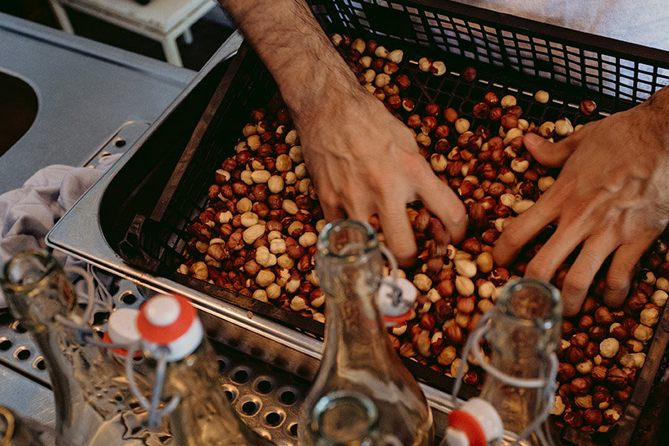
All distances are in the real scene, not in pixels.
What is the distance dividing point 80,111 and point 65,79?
10cm

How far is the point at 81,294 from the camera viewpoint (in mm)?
898

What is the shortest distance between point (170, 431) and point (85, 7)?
224 cm

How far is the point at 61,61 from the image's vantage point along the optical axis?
1.36 metres

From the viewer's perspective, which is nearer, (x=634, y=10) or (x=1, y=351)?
(x=1, y=351)

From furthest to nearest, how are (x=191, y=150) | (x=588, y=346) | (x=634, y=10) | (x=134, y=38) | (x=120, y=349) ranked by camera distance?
(x=134, y=38), (x=634, y=10), (x=191, y=150), (x=588, y=346), (x=120, y=349)

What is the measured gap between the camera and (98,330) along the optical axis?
79 centimetres

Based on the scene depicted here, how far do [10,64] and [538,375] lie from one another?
1.30 metres

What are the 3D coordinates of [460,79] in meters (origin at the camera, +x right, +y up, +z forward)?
(0.20, 0.23, 1.05)

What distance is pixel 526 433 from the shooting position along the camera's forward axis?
1.35 feet

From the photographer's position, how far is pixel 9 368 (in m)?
0.88

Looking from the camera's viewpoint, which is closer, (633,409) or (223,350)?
(633,409)

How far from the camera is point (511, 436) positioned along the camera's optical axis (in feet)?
1.57

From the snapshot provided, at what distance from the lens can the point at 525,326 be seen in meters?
0.39

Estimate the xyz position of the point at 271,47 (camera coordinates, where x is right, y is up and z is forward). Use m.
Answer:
(-0.10, 0.27, 1.02)

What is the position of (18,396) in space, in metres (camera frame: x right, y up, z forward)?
(-0.41, -0.22, 0.85)

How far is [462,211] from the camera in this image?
0.88m

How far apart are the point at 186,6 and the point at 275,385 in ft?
6.03

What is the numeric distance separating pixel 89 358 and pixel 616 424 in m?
0.49

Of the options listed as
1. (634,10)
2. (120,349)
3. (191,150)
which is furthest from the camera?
(634,10)

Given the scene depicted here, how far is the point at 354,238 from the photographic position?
434mm

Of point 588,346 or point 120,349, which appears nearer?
point 120,349

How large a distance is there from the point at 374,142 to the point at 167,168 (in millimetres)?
343
